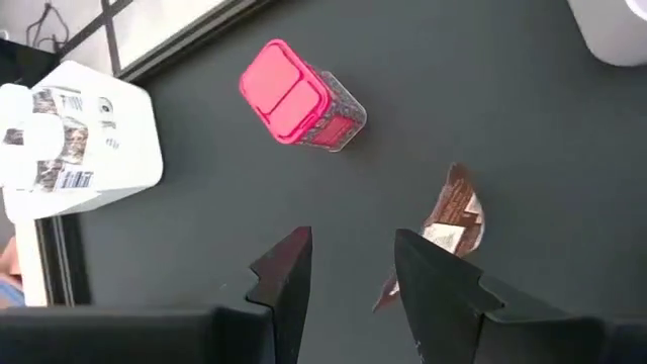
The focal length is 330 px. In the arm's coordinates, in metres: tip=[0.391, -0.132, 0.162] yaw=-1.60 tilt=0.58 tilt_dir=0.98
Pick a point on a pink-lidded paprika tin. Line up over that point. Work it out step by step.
Pink-lidded paprika tin: at (299, 96)
Going straight down, the gripper lands at: (444, 195)
Error right in the picture: about -0.078 m
Error up in the picture: about 0.069 m
Picture right, in the arm's axes = (cos(yaw), sin(yaw)) = (cos(-1.60), sin(-1.60)) = (-0.029, -1.000)
Picture up, in the arm's axes = (-sin(yaw), cos(yaw)) = (1.000, -0.029)
Move = error right * picture right + error up * picture up = -0.078 * (-0.029, -1.000) + 0.069 * (1.000, -0.029) = (0.071, 0.076) m
New position = tip + move = (0.391, -0.132) + (0.071, 0.076) = (0.462, -0.056) m
Length of the move = sqrt(0.071^2 + 0.076^2) = 0.104 m
Lined up before moving (within 0.02 m)? 0.104 >= 0.02, so no
